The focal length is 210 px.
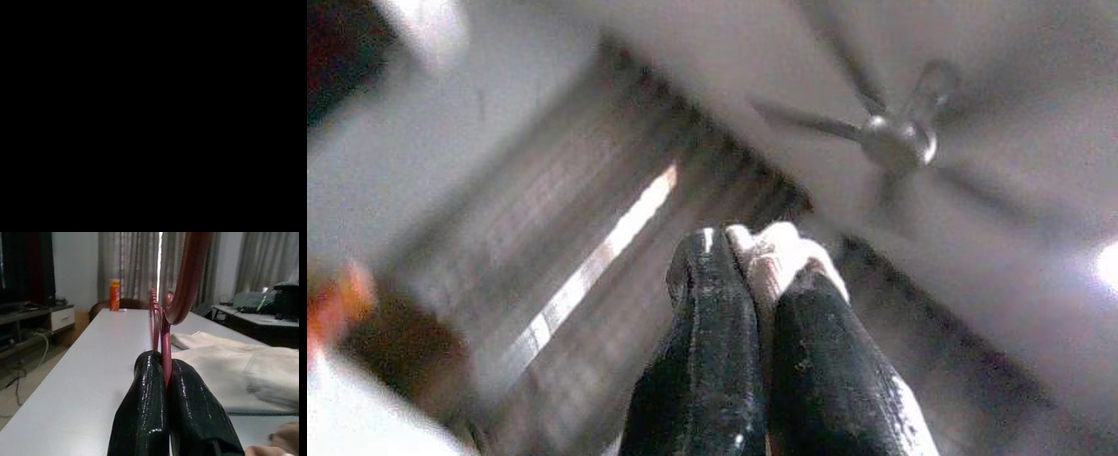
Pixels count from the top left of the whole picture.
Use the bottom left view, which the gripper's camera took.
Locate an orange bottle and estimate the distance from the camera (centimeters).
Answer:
(115, 295), 141.7 centimeters

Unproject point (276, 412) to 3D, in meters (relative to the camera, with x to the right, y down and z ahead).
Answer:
(0.211, 0.115, 0.349)

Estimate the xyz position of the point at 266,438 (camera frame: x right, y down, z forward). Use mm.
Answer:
(159, 129, 285)

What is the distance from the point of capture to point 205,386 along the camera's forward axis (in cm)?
7.3

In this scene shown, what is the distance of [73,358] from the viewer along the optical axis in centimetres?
50.1

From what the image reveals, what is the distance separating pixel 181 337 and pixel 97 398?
0.432 m

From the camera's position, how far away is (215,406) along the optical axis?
0.065 m

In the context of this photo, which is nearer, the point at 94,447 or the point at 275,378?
the point at 94,447

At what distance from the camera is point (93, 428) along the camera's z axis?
0.908 feet

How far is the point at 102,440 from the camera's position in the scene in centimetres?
25.8

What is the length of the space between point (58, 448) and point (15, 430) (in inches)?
2.75

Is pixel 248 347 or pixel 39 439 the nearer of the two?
pixel 39 439

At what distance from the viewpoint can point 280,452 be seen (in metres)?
0.195

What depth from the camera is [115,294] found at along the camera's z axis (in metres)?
1.416

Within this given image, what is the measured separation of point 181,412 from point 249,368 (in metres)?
0.428

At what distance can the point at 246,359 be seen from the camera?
0.475 metres

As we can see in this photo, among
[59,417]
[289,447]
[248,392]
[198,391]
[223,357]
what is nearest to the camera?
[198,391]

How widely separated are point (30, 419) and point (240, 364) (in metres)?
0.402
